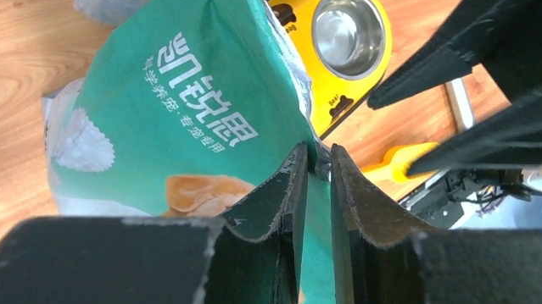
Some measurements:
The straight-line distance between the gripper tips and the green bag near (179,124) is three inches.
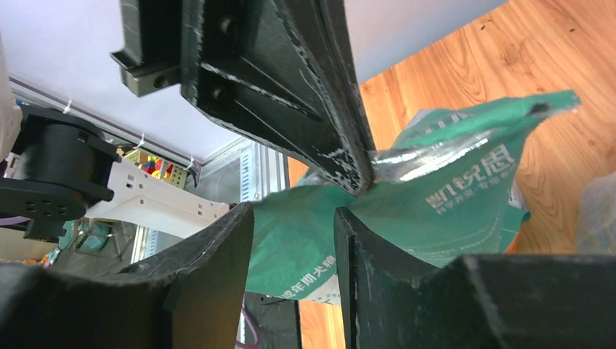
The straight-line distance between the gripper tips and the green bag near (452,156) is three inches.
